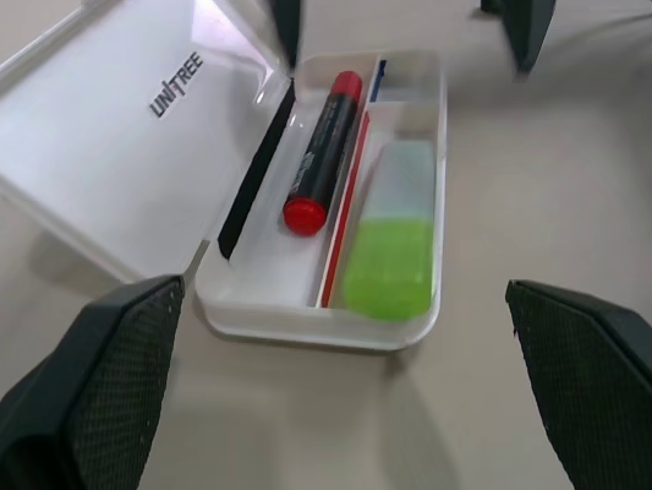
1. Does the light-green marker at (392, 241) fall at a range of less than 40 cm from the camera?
Yes
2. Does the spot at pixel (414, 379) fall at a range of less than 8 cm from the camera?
No
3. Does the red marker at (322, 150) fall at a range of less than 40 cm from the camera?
Yes
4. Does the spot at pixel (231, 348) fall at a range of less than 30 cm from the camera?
Yes
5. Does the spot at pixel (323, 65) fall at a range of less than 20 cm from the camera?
No
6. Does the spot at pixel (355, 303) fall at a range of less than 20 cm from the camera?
Yes
